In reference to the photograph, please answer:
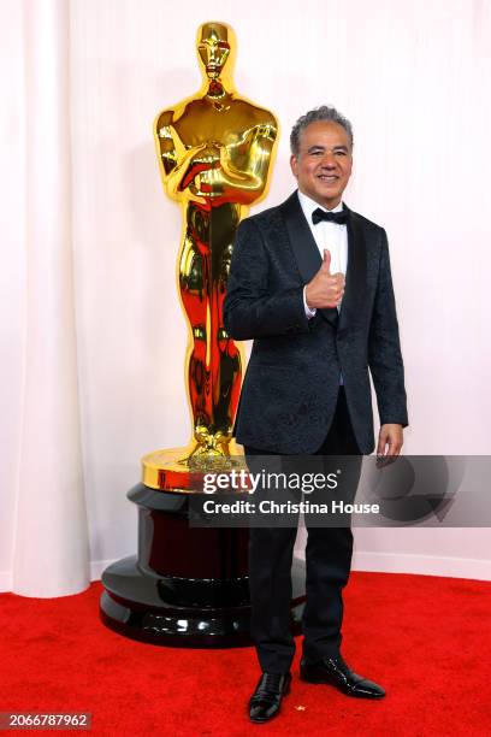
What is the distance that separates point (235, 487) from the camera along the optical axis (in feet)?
8.98

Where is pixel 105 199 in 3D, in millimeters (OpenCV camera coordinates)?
(-533, -643, 3326)

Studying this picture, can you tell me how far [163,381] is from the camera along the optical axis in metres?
3.44

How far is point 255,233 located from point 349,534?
0.80 metres

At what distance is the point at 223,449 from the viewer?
9.56 feet

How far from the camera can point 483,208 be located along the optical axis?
3.35m

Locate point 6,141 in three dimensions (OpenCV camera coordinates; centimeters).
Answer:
(-85, -81, 311)

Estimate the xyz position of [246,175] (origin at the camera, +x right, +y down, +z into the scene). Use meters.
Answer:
(0.00, -0.62, 2.79)

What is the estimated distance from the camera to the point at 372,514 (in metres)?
3.53

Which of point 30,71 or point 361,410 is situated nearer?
point 361,410

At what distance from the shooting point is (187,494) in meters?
2.71

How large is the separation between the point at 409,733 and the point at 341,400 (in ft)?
2.58

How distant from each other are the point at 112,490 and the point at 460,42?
2.18 meters

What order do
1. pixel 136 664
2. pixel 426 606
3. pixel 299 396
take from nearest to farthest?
pixel 299 396, pixel 136 664, pixel 426 606

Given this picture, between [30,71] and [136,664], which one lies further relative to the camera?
[30,71]

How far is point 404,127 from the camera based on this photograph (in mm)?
3410

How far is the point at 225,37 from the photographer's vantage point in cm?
283

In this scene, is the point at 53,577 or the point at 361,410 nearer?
the point at 361,410

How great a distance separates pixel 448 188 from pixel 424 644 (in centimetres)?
172

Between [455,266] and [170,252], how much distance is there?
1.11m

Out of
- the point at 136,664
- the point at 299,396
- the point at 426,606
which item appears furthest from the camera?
the point at 426,606

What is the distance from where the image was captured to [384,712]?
2133 mm

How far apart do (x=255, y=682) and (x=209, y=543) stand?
1.59ft
